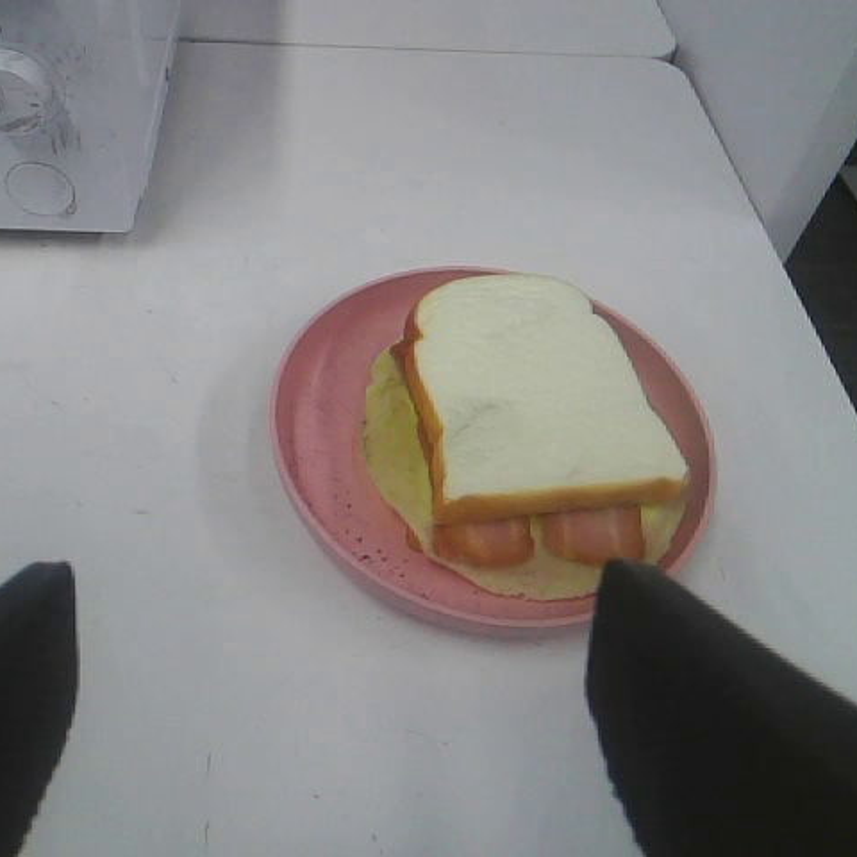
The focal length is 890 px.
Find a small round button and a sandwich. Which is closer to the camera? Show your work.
Small round button: at (41, 188), depth ≈ 48.8 cm
Sandwich: at (529, 468), depth ≈ 37.5 cm
Compare the depths: 37.5 < 48.8
Answer: sandwich
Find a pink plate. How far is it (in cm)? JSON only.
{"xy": [324, 375], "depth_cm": 45.4}
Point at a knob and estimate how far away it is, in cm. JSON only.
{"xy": [9, 88], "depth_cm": 42.5}
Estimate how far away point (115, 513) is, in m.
0.413
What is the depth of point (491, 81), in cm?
66.7
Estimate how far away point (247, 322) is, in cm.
49.5
